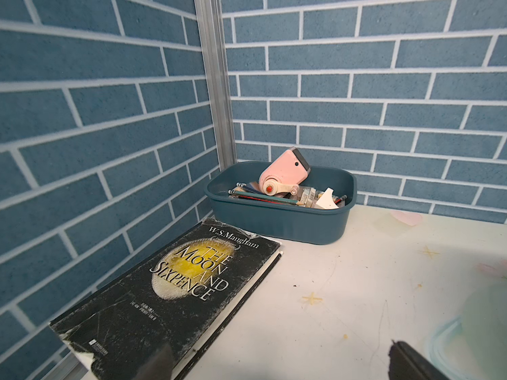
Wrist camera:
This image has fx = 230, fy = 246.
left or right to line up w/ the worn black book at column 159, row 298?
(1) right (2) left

2

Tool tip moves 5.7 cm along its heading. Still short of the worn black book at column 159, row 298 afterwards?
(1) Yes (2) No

1

